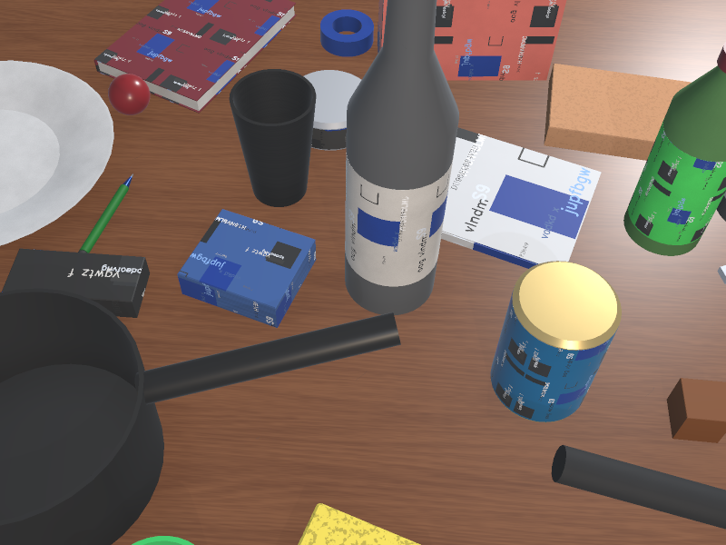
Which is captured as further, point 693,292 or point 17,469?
point 693,292

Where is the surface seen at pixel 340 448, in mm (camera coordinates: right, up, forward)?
(-16, -129, 611)

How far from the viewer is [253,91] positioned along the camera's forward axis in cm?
71.1

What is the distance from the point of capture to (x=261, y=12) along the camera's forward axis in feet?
2.97

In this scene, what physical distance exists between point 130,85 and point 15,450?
36.4 centimetres

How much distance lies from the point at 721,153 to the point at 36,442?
55.4 cm

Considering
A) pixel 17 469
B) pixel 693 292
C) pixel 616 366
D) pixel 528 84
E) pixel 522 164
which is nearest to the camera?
pixel 17 469

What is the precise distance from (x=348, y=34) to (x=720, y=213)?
0.41 metres

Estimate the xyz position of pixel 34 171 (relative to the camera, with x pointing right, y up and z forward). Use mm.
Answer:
(-305, 94, 769)

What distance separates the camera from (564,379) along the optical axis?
0.57 m

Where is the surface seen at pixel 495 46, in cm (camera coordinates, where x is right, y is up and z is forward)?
(13.4, 22.7, 83.5)

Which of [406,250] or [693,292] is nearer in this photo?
[406,250]

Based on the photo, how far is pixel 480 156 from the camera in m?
0.79

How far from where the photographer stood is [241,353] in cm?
53.4

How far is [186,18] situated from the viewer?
2.938 ft

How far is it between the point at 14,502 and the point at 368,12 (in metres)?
0.63

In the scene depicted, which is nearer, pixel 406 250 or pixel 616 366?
pixel 406 250

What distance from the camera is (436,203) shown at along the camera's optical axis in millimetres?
593

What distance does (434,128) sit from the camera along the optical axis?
53.5 cm

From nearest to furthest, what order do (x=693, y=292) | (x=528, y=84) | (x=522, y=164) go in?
(x=693, y=292) → (x=522, y=164) → (x=528, y=84)

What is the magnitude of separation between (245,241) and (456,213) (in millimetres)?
189

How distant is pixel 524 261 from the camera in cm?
71.2

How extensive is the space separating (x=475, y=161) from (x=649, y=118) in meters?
0.18
